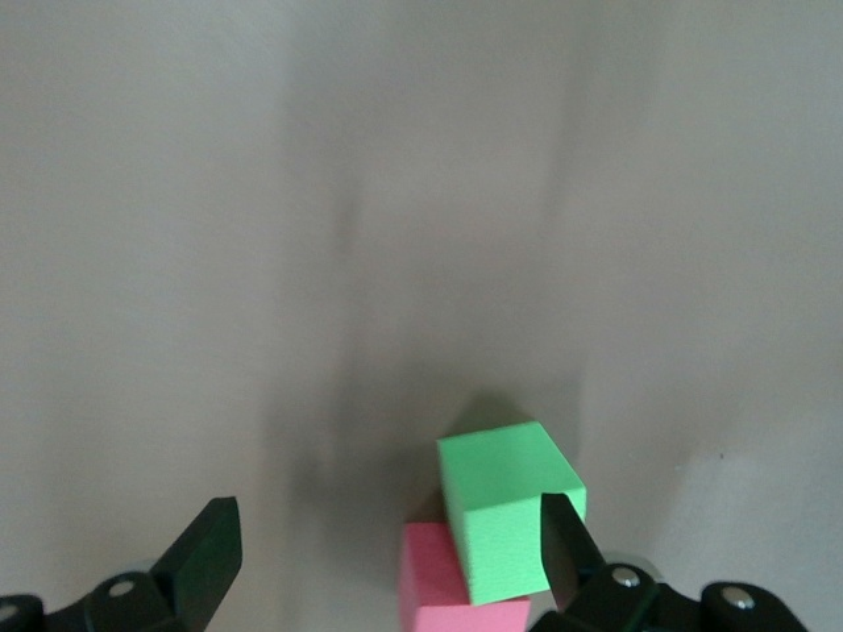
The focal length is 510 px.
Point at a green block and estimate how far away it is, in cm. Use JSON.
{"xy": [498, 470], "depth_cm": 25.7}
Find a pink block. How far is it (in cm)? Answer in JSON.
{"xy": [435, 602], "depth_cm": 25.2}
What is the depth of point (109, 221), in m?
0.221
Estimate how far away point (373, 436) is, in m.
0.277
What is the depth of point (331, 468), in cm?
27.9
